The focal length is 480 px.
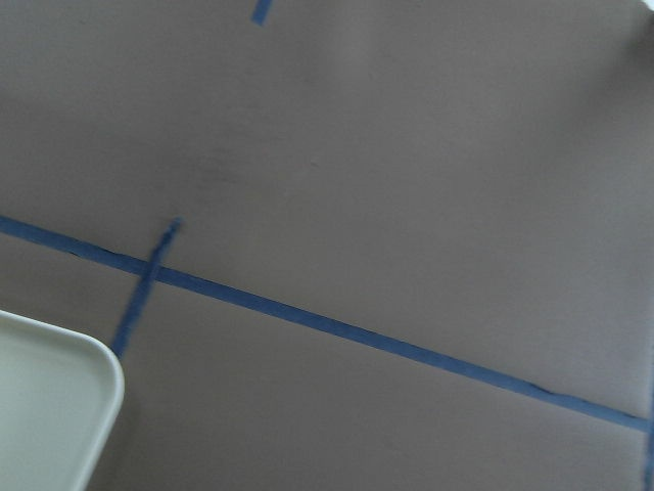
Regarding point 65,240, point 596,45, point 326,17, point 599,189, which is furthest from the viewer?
point 596,45

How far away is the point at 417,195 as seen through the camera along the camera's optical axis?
0.37 m

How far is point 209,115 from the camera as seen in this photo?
34.0 centimetres

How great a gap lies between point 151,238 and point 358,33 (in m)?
0.23

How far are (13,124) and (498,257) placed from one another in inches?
13.93

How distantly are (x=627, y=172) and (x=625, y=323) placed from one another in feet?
0.45

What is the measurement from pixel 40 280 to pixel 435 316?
0.861ft

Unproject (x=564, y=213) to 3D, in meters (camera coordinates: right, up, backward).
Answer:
(0.199, 0.029, -0.398)

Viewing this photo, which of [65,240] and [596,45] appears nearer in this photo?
[65,240]

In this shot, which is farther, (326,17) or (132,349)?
(326,17)

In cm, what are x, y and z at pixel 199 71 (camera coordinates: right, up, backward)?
(-9.3, 12.9, -34.6)

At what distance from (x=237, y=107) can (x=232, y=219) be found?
8.5 cm

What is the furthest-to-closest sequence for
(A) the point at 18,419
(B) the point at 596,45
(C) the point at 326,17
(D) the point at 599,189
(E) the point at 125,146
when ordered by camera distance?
(B) the point at 596,45 → (D) the point at 599,189 → (C) the point at 326,17 → (E) the point at 125,146 → (A) the point at 18,419

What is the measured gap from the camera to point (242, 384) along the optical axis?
0.30 meters

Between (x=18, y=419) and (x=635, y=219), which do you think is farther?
(x=635, y=219)

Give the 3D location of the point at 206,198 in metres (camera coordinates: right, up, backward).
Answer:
(-0.083, 0.034, -0.326)

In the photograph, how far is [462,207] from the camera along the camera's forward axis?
0.38 meters

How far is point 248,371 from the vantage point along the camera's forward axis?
0.31m

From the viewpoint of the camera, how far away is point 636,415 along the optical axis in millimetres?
371

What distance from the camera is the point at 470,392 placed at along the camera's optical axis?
341 millimetres

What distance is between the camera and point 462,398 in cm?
33.9

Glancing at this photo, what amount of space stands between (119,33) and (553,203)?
1.186ft

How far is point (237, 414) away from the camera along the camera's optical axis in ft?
0.98
